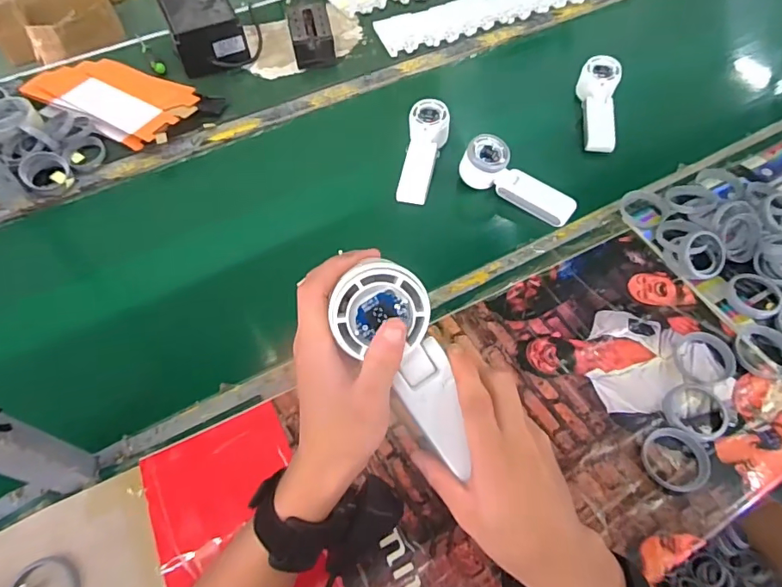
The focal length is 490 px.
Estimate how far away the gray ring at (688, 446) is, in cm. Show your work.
Edges: (641, 460), (710, 460)
Actual size ≈ 6.8 cm
Size in the image = 710 - 641 = 69 px
Distance from the camera = focal length * actual size / size in the image = 490 * 6.8 / 69 = 48.3 cm
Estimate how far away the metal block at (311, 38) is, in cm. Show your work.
Edges: (303, 0), (318, 67)
Actual size ≈ 11.8 cm
Size in the image = sqrt((318 - 303)^2 + (67 - 0)^2) = 69 px
Distance from the camera = focal length * actual size / size in the image = 490 * 11.8 / 69 = 83.8 cm
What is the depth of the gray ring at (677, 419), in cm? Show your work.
Edges: (665, 394), (728, 426)
Actual size ≈ 7.3 cm
Size in the image = sqrt((728 - 665)^2 + (426 - 394)^2) = 71 px
Distance from the camera = focal length * actual size / size in the image = 490 * 7.3 / 71 = 50.4 cm
